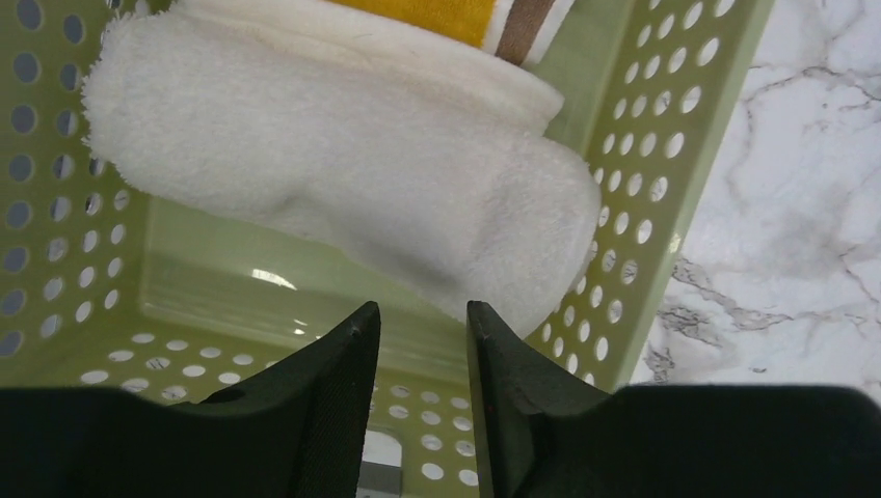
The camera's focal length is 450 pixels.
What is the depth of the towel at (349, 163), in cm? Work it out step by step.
Physical size ≈ 16.6 cm
Edges: (98, 61), (586, 259)
Apparent size = √((586 - 98)² + (259 - 61)²) = 527 px
Distance from the camera = focal length · physical size / apparent size = 450 · 16.6 / 527 = 14.2 cm
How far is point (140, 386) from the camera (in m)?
0.170
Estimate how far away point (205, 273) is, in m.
0.217
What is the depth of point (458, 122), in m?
0.155
